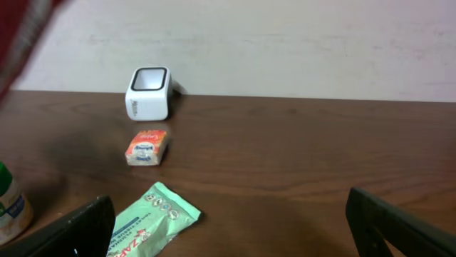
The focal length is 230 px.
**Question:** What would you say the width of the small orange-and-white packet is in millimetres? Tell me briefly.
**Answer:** roughly 56 millimeters

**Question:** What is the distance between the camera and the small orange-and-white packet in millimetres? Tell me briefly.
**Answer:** Around 366 millimeters.

